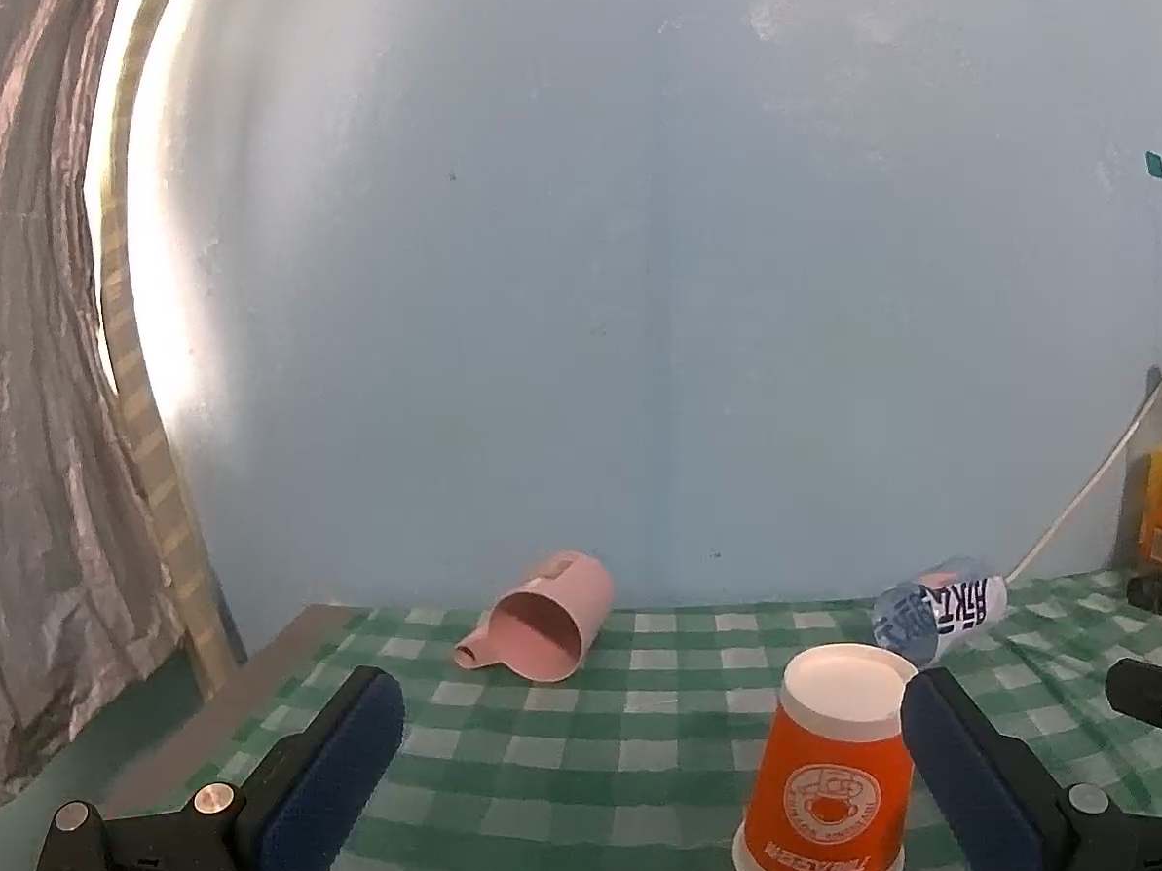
So to get the pink mug at <546, 628> to the orange paper cup at <824, 779>, are we moving it closer to the camera or farther from the camera?
A: farther
B: closer
B: closer
Please say whether the orange paper cup at <824, 779> appears left or right of the pink mug at <546, 628> in the photo.
A: left
B: right
B: right
Does the pink mug at <546, 628> exceed the width that fits between gripper fingers opened to 5in?
A: No
B: Yes
A: No
